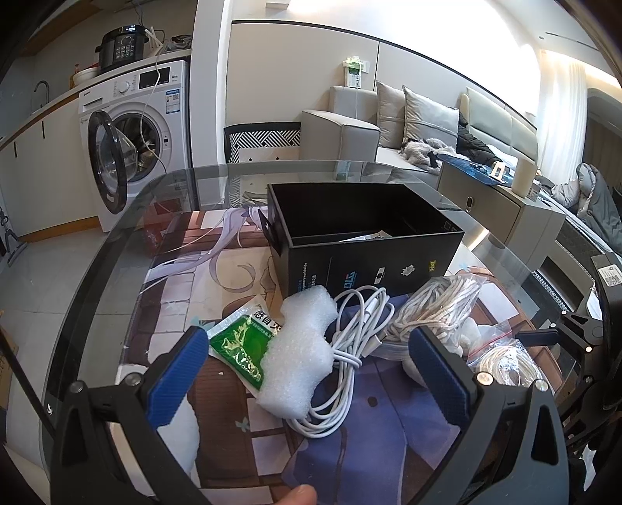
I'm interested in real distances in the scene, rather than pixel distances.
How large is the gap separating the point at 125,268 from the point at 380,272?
28.6 centimetres

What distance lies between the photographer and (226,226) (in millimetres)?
310

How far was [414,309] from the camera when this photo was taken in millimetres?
187

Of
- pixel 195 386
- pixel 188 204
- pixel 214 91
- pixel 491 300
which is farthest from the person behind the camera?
pixel 214 91

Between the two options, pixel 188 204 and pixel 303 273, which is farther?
pixel 188 204

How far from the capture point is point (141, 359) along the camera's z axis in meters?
0.147

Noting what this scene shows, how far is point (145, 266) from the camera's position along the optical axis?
0.234 meters

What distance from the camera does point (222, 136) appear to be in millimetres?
1237

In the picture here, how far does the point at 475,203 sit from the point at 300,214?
76.6cm

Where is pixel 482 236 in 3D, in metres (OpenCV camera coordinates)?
(0.327, -0.041, 0.363)

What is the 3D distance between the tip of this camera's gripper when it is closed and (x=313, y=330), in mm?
13

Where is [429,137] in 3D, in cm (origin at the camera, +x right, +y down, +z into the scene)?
(73.8, -74.3, 119.5)

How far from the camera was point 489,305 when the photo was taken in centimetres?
22.2

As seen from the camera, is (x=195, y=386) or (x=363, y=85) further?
(x=363, y=85)

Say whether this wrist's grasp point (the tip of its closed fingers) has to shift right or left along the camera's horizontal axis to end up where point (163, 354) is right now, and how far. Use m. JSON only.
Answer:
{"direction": "left", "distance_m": 0.058}

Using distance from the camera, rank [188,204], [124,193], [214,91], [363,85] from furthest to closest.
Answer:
[363,85], [214,91], [124,193], [188,204]

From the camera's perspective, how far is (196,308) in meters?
0.198

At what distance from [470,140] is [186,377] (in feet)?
6.472

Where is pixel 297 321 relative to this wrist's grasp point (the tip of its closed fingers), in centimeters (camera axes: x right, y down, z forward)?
(-0.7, 0.5, 1.6)

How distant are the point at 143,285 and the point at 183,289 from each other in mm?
52

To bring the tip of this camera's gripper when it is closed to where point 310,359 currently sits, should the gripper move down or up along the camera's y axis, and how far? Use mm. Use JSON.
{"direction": "down", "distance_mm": 21}

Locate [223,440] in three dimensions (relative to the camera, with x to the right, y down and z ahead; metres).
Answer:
(-0.055, 0.117, 0.113)

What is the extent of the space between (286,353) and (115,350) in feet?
0.530

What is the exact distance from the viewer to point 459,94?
1.440 m

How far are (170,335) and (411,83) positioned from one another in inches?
81.93

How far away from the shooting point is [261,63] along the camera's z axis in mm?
1140

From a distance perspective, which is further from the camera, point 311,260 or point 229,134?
point 229,134
